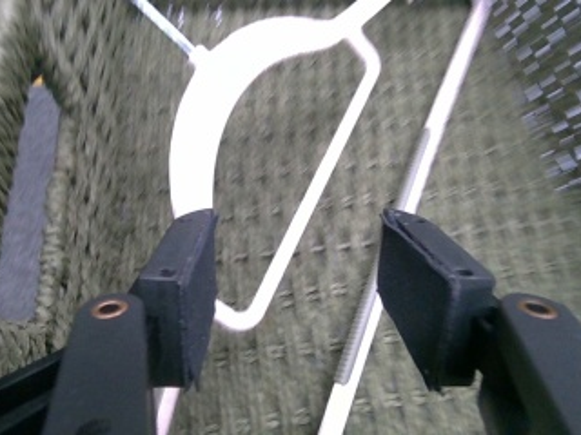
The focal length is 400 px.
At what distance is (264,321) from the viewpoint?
0.629 feet

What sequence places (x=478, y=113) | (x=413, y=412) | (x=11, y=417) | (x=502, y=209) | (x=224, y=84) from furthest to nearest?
(x=478, y=113), (x=502, y=209), (x=413, y=412), (x=224, y=84), (x=11, y=417)

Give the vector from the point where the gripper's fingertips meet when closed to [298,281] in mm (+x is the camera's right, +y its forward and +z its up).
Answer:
(4, 87, -25)

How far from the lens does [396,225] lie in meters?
0.097

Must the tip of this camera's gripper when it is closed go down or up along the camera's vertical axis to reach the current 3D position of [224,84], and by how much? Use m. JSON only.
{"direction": "up", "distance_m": 0.059}

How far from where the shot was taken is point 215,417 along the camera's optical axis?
0.173m

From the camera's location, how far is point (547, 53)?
0.245m

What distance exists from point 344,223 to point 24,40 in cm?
16.1

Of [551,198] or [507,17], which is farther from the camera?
[507,17]

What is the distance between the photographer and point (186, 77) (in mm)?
244

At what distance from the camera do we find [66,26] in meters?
0.139

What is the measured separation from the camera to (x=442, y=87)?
259 millimetres

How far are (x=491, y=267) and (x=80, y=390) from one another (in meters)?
0.212

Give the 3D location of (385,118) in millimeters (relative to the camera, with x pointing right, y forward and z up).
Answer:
(57, 245, 60)

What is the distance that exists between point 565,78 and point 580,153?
44 mm

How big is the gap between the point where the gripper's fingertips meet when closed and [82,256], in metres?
0.088

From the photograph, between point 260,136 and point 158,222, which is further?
point 260,136

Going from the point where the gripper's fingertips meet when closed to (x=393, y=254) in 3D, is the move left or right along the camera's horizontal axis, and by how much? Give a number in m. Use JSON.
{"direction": "right", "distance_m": 0.024}

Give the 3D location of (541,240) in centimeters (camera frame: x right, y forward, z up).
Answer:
(13.6, 22.4, -1.2)

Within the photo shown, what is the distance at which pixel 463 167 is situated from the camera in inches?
9.40

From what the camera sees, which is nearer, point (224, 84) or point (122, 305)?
point (122, 305)

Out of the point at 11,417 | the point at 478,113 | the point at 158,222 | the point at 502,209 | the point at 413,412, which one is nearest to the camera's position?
the point at 11,417

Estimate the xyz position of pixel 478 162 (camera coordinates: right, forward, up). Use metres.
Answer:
(0.110, 0.241, 0.033)

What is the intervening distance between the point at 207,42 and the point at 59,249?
183mm

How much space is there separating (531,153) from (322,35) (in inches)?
6.03

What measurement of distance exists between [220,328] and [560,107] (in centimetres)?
23.0

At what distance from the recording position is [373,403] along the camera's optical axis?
0.600ft
